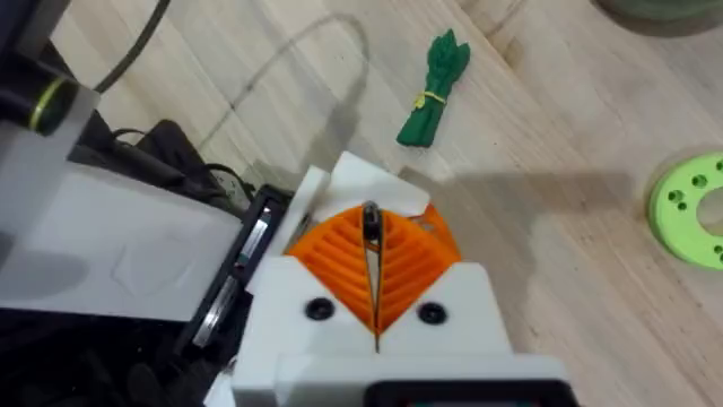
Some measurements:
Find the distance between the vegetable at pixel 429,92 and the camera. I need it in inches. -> Approximately 13.9 in.
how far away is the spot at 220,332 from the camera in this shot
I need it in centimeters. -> Estimated at 21.2 cm.
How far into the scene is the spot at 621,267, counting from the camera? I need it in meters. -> Around 0.342 m.
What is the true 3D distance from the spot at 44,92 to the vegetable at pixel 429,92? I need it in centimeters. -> Estimated: 27.8 cm.
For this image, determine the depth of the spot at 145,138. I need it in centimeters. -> 43.4 cm.
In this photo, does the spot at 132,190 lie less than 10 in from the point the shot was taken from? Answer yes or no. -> Yes.
